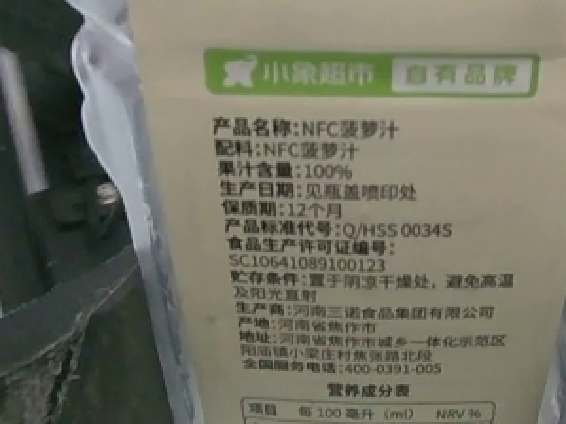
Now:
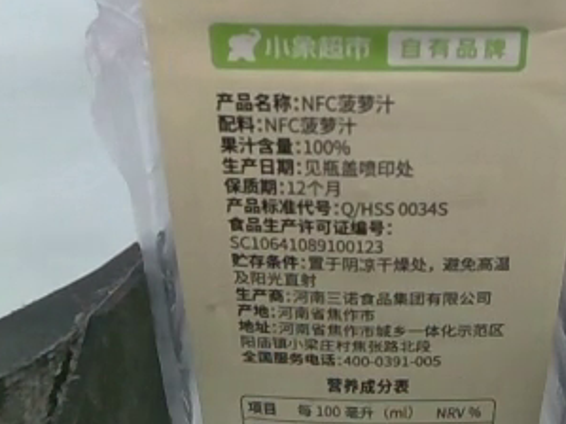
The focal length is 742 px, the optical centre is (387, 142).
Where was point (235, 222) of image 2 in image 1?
moved
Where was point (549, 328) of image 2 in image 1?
moved
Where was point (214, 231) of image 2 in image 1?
moved
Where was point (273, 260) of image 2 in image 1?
moved
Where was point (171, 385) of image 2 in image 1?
on the gripper
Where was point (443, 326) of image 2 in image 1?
moved
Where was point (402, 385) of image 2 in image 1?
moved
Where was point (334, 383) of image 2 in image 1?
moved
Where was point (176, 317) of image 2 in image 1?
on the gripper
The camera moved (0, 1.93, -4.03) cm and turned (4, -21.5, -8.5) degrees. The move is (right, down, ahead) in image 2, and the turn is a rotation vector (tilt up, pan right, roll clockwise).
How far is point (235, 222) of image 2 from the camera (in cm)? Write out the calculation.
Match in image 1: it moved, so can't triangulate
Depth ≈ 9.7 cm
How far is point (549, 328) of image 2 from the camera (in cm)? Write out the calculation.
Match in image 1: it moved, so can't triangulate
Depth ≈ 10.3 cm
